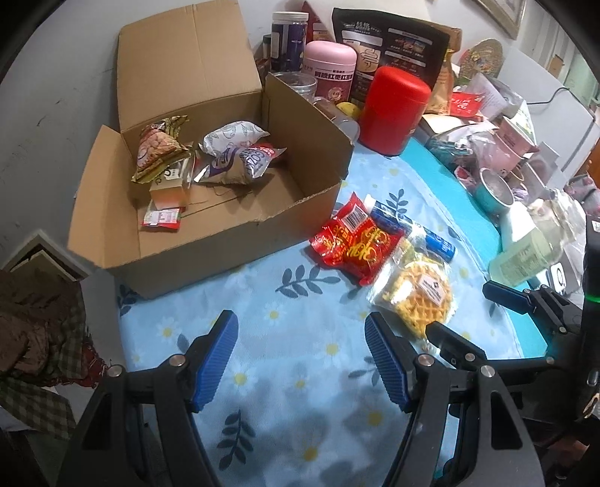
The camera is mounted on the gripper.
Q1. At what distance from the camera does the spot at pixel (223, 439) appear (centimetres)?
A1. I'd estimate 15.6 cm.

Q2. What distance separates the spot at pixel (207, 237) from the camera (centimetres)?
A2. Maybe 16.7 cm.

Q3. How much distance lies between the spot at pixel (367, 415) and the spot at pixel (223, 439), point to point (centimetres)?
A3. I'd say 14.1 cm.

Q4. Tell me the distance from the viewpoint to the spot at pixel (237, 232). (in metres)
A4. The camera is 0.180 m from the spot at pixel (237, 232).

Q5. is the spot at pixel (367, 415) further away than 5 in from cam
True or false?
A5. true

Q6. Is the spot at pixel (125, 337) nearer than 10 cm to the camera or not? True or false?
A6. false

